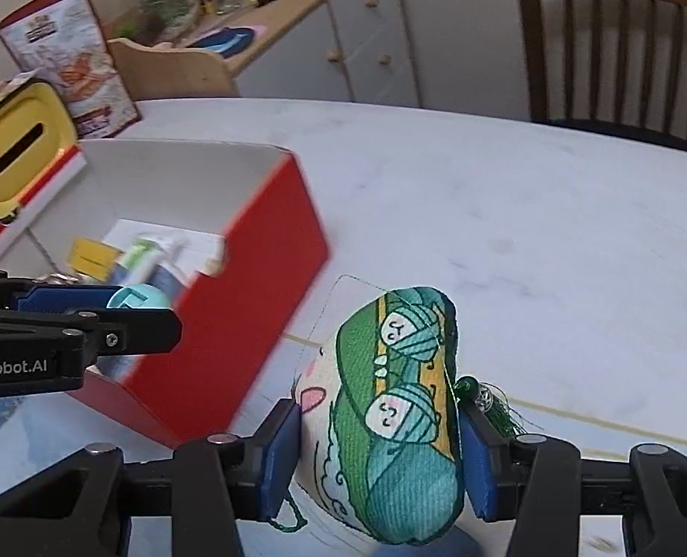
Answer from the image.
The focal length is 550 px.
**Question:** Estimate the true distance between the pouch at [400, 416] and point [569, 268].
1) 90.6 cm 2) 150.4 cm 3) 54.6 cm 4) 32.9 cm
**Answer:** 4

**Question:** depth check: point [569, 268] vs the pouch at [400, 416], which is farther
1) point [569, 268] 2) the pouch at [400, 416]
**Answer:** 1

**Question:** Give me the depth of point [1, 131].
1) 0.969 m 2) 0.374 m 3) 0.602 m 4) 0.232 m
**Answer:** 3

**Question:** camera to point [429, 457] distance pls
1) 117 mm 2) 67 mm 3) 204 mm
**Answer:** 1

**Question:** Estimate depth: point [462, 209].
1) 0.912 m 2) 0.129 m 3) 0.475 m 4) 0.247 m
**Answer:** 3

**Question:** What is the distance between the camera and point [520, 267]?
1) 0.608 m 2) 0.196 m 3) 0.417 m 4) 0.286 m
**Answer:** 3

